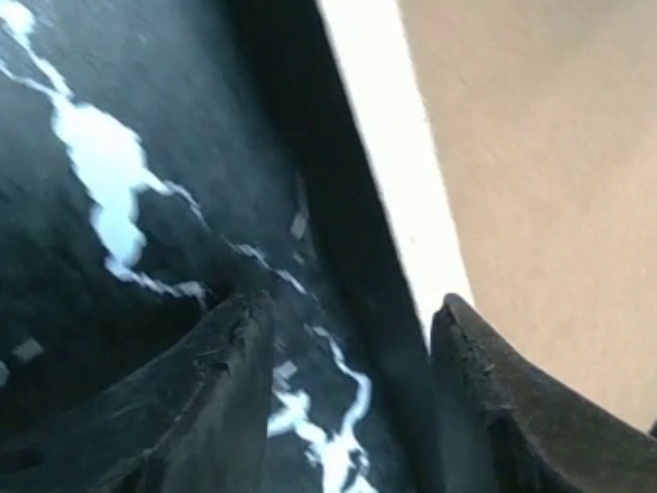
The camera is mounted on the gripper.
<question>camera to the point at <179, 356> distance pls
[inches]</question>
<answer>4.3</answer>
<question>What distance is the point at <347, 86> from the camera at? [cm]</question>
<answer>12.6</answer>
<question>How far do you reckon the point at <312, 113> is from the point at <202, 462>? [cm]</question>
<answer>6.9</answer>
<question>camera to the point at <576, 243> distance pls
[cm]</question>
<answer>23.3</answer>
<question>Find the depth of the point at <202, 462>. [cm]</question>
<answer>8.3</answer>
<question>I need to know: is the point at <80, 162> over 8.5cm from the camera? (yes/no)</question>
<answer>yes</answer>
